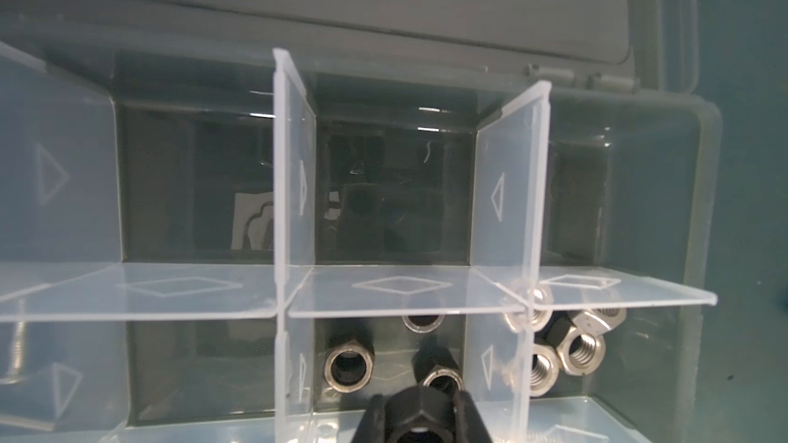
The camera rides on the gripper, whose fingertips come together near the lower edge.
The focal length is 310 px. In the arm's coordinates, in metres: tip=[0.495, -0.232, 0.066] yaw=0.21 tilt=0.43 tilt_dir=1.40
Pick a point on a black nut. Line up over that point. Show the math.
Black nut: pixel (418, 439)
Spot straight below the gripper: (415, 419)
Error right in the picture ≈ 0.000 m
Error up in the picture ≈ -0.004 m
Picture right, in the arm's axes = (cos(yaw), sin(yaw)) = (cos(0.21), sin(0.21)) = (0.978, 0.208)
Picture up, in the arm's axes = (-sin(yaw), cos(yaw)) = (-0.208, 0.978)
Move = error right * picture right + error up * picture up = 0.000 * (0.978, 0.208) + (-0.004) * (-0.208, 0.978) = (0.001, -0.004) m
Target = tip + move = (0.495, -0.232) + (0.001, -0.004) = (0.496, -0.236) m
Distance to move = sqrt(0.001^2 + (-0.004)^2) = 0.004 m
Lined up before moving (within 0.02 m)? 0.004 < 0.02, so yes
